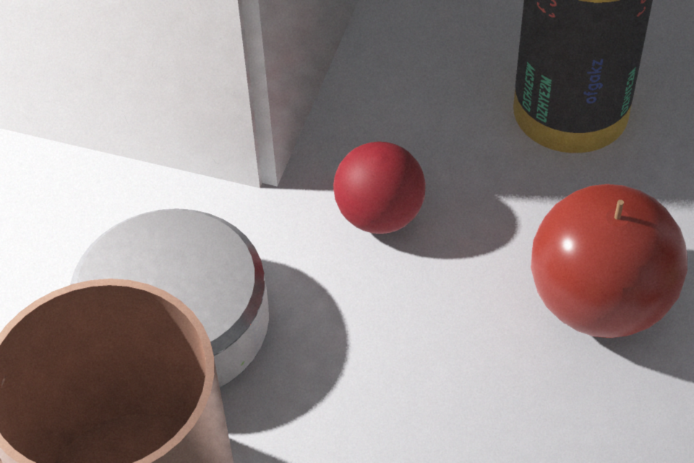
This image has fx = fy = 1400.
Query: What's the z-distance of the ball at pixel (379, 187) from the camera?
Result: 24.8 inches.
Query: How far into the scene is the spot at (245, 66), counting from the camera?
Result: 24.2 inches.
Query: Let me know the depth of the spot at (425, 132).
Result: 27.6 inches.
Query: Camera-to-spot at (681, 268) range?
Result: 23.3 inches.
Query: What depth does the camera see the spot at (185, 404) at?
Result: 23.0 inches.
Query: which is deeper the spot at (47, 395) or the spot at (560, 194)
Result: The spot at (560, 194).
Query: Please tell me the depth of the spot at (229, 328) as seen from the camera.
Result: 23.3 inches.
